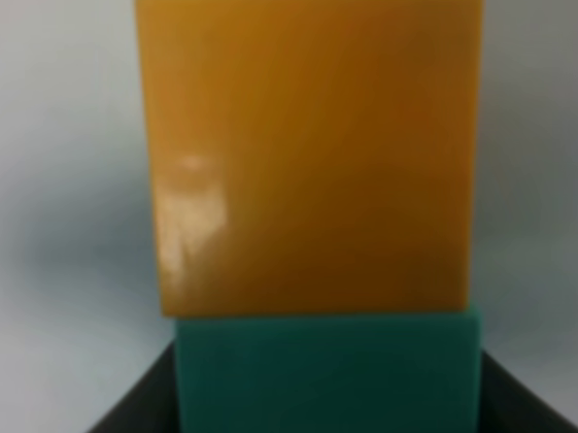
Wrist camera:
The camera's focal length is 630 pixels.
* **the orange block at pixel (309, 143) range from camera:** 8.7 cm.
